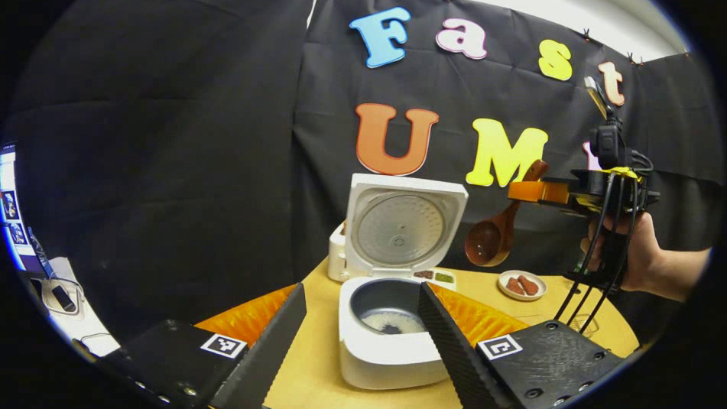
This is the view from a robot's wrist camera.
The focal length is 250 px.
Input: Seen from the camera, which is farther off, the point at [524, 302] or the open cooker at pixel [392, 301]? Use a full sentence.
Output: Comparing how far the point at [524, 302] and the open cooker at pixel [392, 301] are from the camera, the farther is the point at [524, 302].
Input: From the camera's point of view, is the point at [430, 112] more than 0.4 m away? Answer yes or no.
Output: Yes
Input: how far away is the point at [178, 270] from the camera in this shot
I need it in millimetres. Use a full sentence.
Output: The depth of the point at [178, 270] is 593 mm.
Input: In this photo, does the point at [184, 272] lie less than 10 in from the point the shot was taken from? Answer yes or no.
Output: No
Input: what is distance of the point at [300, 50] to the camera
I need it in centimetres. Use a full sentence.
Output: The depth of the point at [300, 50] is 79.4 cm.
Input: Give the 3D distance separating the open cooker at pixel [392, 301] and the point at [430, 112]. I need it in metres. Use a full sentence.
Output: The straight-line distance between the open cooker at pixel [392, 301] and the point at [430, 112] is 0.760 m.
